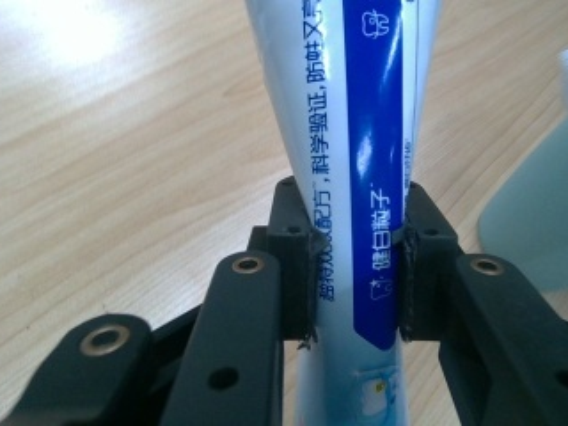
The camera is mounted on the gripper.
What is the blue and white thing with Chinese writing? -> It is a tube of toothpaste.
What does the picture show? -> A black gripper is squeezing a blue and white toothpaste tube with Chinese writing above a light wood-grain surface.
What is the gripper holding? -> A toothpaste tube.
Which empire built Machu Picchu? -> The Inca Empire built Machu Picchu.
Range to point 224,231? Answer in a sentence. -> The camera is 23.5 cm from point 224,231.
